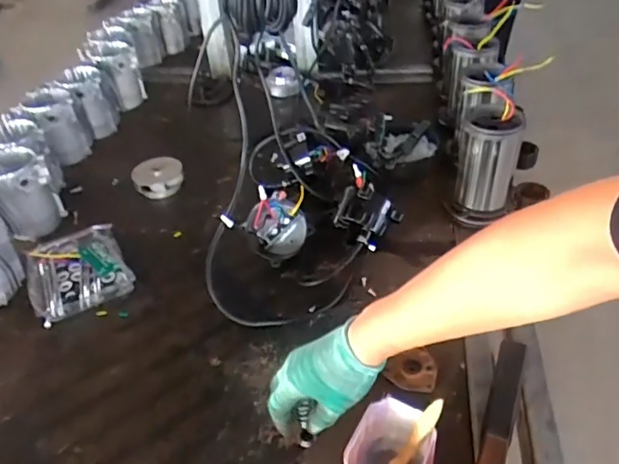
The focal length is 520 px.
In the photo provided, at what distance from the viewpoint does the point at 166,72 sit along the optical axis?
1428mm

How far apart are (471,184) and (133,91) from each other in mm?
889

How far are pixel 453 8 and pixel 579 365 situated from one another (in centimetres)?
91.0

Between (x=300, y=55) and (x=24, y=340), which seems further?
(x=300, y=55)

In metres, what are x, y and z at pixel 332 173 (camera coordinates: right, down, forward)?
(0.046, -0.118, 1.043)

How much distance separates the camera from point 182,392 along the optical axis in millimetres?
683

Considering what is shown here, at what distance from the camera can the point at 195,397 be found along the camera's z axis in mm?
676

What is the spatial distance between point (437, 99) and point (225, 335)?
0.783 m

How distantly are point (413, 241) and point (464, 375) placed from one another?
0.853ft

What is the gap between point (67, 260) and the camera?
34.23 inches

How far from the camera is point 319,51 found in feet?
4.228

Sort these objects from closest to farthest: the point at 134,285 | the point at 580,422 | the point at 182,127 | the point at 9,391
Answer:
the point at 9,391 → the point at 134,285 → the point at 182,127 → the point at 580,422

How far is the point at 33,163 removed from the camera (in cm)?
89.2

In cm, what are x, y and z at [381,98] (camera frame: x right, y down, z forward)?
(17.4, -32.2, 125.6)

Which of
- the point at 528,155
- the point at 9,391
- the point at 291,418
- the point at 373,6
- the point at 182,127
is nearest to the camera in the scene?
the point at 291,418

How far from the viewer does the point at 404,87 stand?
1232 millimetres

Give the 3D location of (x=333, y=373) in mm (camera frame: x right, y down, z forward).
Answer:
(25, 142, 523)

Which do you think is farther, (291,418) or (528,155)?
(528,155)

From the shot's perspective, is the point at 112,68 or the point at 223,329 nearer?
the point at 223,329

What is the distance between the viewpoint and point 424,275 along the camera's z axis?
1.599 feet

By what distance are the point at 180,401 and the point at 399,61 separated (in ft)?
3.911

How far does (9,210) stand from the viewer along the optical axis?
2.916 ft

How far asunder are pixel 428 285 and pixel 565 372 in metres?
1.007
